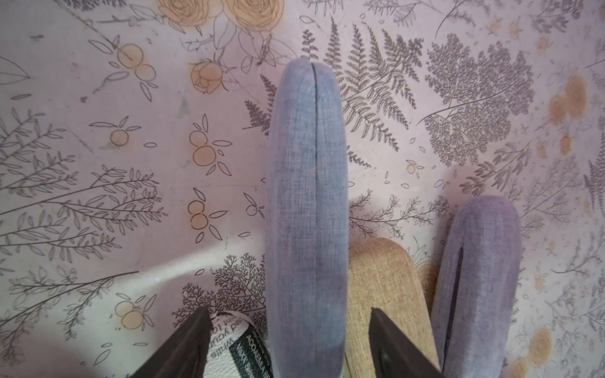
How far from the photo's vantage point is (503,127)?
0.202 metres

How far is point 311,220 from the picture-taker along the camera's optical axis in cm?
8.2

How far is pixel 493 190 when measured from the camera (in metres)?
0.201

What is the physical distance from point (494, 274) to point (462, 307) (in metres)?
0.031

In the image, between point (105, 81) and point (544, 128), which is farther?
point (544, 128)

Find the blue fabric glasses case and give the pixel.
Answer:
(307,213)

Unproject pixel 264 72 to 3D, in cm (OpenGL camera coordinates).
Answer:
(-2.0, 7.3, -13.4)

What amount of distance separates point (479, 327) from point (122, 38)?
10.95 inches

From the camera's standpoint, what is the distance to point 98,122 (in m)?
0.110

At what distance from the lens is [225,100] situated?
0.128 m

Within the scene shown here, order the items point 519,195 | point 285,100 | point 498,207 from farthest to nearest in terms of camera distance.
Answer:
point 519,195 > point 498,207 > point 285,100

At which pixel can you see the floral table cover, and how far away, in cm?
[98,164], 11.0 cm

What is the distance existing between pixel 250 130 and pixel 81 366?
150 mm

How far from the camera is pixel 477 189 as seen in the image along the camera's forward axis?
19.4 cm

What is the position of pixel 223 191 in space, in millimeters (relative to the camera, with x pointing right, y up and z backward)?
(-43, 2, -129)

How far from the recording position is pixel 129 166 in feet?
0.376

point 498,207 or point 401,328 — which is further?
point 498,207

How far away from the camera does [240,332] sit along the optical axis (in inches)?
4.33

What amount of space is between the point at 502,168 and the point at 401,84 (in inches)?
5.33
